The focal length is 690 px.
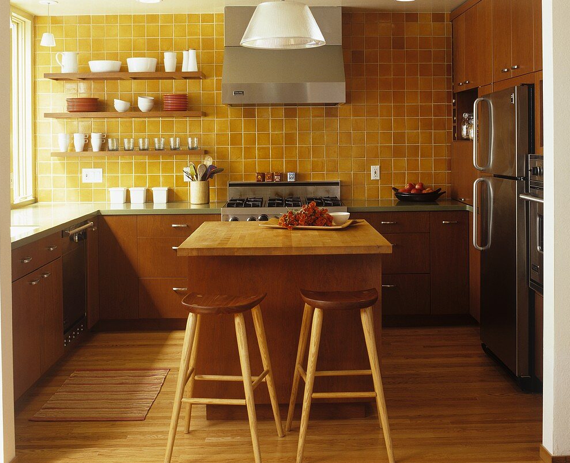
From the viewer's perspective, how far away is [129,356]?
14.3 feet

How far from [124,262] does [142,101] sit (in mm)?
1264

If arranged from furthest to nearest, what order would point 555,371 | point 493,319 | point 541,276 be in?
point 493,319, point 541,276, point 555,371

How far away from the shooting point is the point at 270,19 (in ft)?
9.72

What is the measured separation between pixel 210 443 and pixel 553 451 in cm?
140

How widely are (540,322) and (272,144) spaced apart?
2652 mm

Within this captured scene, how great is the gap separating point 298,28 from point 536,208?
150 centimetres

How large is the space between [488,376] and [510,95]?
1547mm

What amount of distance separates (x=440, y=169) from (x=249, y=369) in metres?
3.29

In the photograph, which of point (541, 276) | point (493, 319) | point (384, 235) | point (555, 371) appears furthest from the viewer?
point (384, 235)

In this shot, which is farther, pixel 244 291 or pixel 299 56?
pixel 299 56

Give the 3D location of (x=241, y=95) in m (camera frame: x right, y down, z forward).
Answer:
(-0.31, -0.97, 4.96)

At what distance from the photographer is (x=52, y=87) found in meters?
5.36

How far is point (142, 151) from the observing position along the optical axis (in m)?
5.30

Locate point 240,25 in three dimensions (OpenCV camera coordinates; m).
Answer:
(-0.33, -1.51, 5.09)

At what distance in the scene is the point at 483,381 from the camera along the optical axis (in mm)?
3799

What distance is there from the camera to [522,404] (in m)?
3.45

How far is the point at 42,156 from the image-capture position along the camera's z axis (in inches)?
213

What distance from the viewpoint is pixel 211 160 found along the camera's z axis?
17.9ft

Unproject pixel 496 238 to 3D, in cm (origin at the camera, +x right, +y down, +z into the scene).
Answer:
(121, 4, 398)

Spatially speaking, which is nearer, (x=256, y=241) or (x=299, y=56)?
(x=256, y=241)

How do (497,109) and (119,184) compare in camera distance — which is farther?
(119,184)

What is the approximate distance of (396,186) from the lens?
18.2 feet
